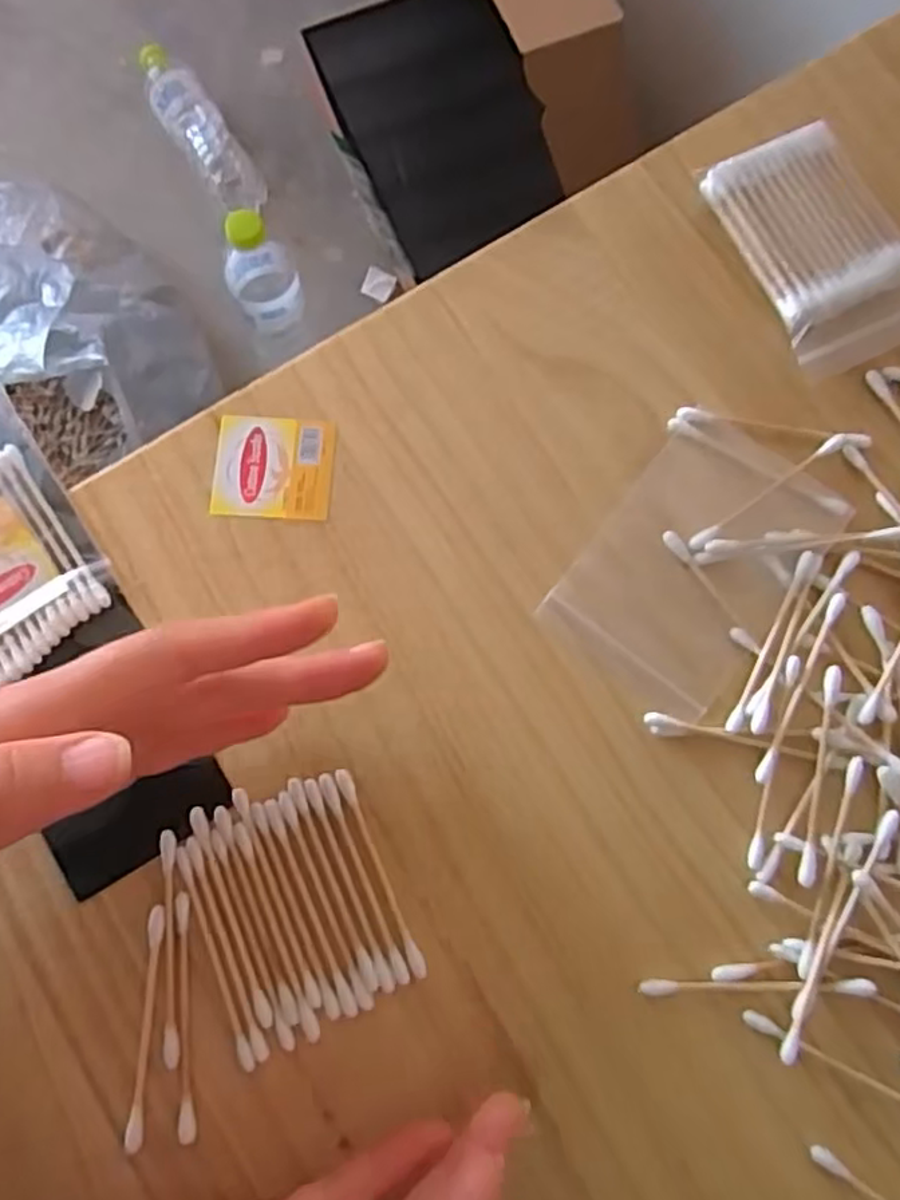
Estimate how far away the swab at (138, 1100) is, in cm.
25.1
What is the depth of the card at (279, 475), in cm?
29.3
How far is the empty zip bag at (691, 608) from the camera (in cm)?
28.4
